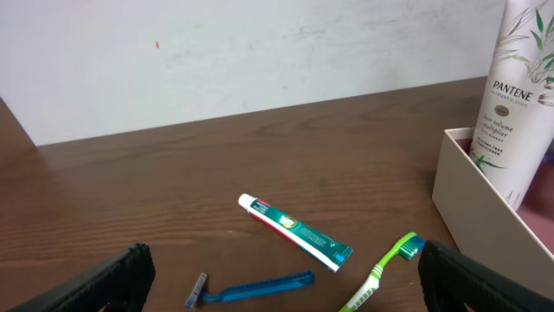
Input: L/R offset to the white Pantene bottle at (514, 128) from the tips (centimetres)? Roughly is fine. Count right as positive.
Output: +18
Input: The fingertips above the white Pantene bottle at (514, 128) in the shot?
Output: no
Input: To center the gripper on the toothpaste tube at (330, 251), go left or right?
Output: right
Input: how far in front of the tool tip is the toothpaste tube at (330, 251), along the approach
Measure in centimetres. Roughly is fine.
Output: 14
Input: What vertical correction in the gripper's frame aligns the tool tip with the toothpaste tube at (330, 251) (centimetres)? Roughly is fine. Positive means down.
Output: +13
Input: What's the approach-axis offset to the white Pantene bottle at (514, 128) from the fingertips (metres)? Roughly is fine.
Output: 0.13
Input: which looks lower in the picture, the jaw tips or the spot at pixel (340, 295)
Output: the spot at pixel (340, 295)
